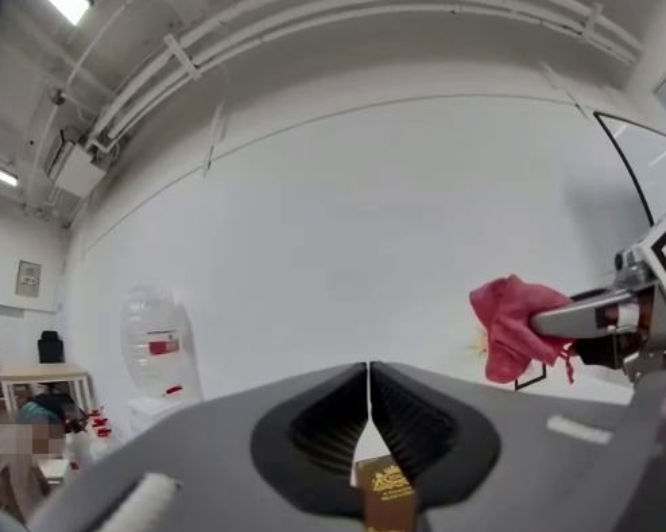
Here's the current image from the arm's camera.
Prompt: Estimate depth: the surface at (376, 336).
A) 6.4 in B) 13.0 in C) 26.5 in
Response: C

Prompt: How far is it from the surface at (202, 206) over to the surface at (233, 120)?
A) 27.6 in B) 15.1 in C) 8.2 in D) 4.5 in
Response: A

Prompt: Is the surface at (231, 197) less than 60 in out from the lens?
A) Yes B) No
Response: A

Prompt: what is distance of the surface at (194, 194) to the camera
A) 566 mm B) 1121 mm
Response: B

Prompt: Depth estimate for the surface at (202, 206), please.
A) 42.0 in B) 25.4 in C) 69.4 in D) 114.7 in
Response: A

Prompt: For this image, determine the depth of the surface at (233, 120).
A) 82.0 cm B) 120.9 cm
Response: B

